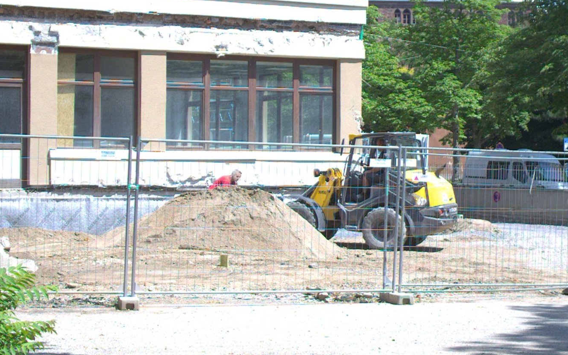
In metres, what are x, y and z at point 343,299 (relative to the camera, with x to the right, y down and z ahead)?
(0.78, 1.57, 19.07)

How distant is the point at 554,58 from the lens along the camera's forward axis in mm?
49871

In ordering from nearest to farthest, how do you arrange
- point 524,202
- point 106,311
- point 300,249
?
1. point 106,311
2. point 300,249
3. point 524,202

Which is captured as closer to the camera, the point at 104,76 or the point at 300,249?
the point at 300,249

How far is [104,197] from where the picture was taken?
3720cm

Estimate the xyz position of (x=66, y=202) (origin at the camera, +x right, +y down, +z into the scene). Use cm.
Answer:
(-542, 62, 3676)

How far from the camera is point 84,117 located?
122 ft

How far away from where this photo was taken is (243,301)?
731 inches

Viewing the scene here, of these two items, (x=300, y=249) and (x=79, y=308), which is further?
(x=300, y=249)

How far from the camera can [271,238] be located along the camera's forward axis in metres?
27.9

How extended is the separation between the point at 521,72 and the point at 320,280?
29.3 m

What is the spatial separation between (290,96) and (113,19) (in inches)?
348

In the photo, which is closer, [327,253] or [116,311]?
[116,311]

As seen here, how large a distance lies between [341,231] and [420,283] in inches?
416

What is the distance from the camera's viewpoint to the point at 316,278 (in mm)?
22397

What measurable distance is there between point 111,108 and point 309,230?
10686mm

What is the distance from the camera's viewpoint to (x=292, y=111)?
146ft

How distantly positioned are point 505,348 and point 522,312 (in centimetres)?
425

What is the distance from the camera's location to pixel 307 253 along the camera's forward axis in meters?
27.8

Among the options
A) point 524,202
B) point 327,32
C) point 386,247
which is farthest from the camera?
point 524,202

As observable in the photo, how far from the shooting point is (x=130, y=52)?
3772 centimetres

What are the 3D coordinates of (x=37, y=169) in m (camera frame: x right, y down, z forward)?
(-6.12, -0.19, 36.63)

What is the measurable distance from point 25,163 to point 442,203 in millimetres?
11654
